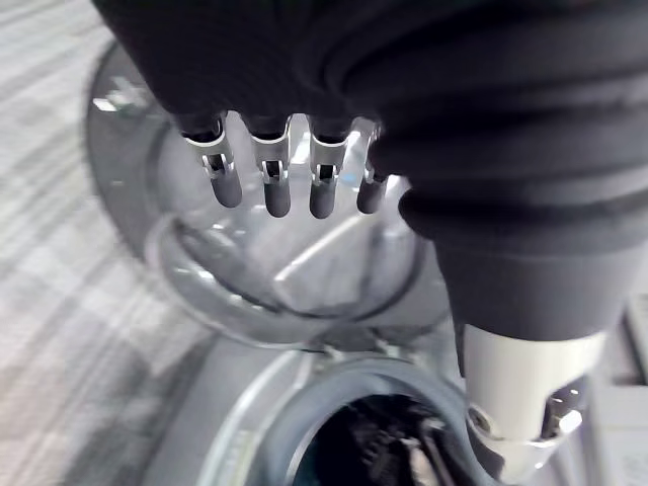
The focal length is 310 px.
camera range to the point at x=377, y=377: 17 in.
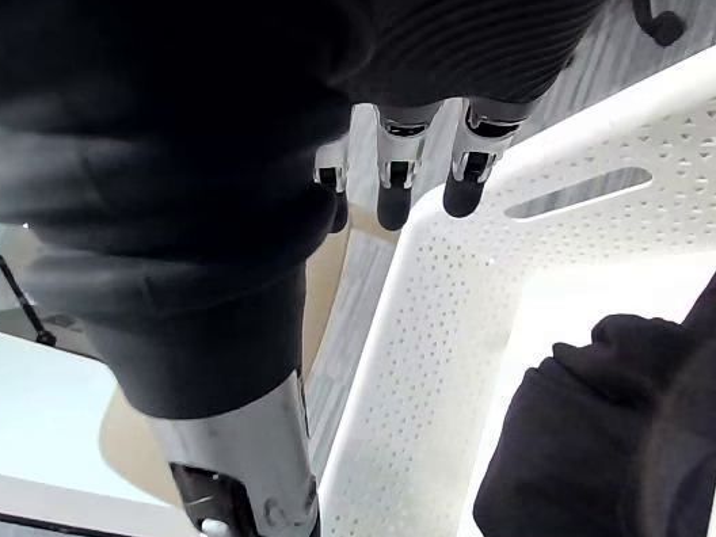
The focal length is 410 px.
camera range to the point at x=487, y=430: 14 in.
